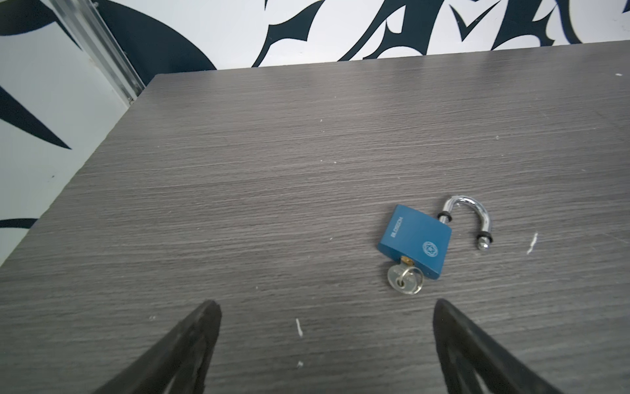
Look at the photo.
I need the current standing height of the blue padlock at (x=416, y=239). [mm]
Around 17 millimetres
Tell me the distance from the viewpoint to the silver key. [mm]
Around 152 millimetres
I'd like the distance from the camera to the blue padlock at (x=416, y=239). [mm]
Around 161 millimetres
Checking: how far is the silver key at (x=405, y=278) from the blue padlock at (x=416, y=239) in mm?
Around 27 millimetres
